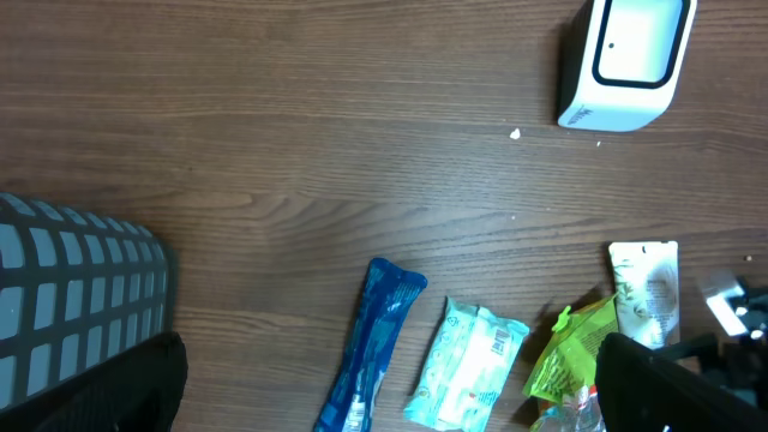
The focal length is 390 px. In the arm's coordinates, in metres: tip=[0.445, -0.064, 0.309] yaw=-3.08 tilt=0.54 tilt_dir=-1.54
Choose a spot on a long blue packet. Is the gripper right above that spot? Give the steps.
Long blue packet: at (396, 286)
Going straight down, the gripper lands at: (380, 277)
Error right in the picture ≈ 0.017 m
Error up in the picture ≈ -0.008 m
Picture right, in the arm's axes = (cos(yaw), sin(yaw)) = (cos(-3.08), sin(-3.08)) = (-0.998, -0.062)
Picture up, in the arm's axes = (-sin(yaw), cos(yaw)) = (0.062, -0.998)
Move = error right × picture right + error up × picture up = 0.017 × (-0.998, -0.062) + (-0.008) × (0.062, -0.998) = (-0.017, 0.007) m
Goal = tip + move = (0.445, -0.064) + (-0.017, 0.007) = (0.428, -0.057) m
Length of the move = √((-0.017)² + 0.007²) = 0.018 m
Lined up (within 0.02 m)? 0.018 < 0.02, so yes
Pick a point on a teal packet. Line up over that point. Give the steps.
Teal packet: at (478, 340)
Going straight down, the gripper lands at: (380, 277)
Error right in the picture ≈ 0.095 m
Error up in the picture ≈ -0.060 m
Picture right, in the arm's axes = (cos(yaw), sin(yaw)) = (cos(-3.08), sin(-3.08)) = (-0.998, -0.062)
Picture up, in the arm's axes = (-sin(yaw), cos(yaw)) = (0.062, -0.998)
Move = error right × picture right + error up × picture up = 0.095 × (-0.998, -0.062) + (-0.060) × (0.062, -0.998) = (-0.099, 0.054) m
Goal = tip + move = (0.445, -0.064) + (-0.099, 0.054) = (0.346, -0.010) m
Length of the move = √((-0.099)² + 0.054²) = 0.113 m
Lined up before moving (within 0.02 m)? 0.113 ≥ 0.02, so no
